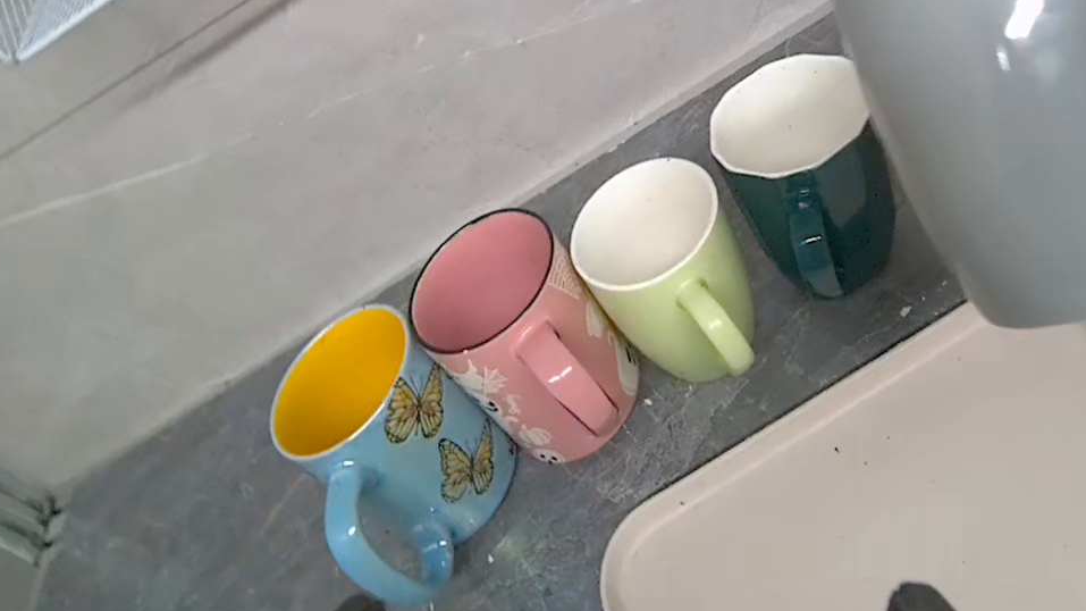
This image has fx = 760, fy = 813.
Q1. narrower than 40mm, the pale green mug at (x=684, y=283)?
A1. No

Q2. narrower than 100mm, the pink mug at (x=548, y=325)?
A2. Yes

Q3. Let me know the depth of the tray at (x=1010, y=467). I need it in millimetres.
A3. About 342mm

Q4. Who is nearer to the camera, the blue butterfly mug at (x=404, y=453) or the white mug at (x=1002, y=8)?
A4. The white mug

